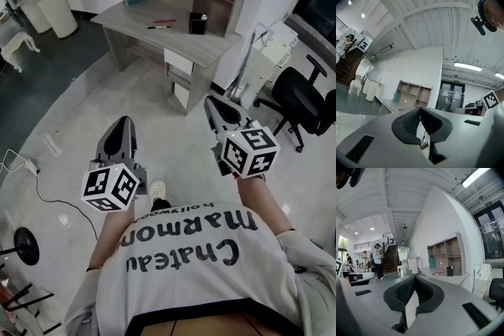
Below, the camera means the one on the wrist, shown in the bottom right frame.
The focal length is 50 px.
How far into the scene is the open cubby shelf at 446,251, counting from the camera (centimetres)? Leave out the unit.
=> 80.4
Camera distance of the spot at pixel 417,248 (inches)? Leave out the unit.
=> 98.8
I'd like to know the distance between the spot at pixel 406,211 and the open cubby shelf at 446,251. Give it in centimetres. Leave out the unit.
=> 209.4
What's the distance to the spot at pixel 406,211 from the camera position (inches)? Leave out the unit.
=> 64.1
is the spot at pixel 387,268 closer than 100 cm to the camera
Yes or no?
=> No.
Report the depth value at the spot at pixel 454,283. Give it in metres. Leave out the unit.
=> 0.446
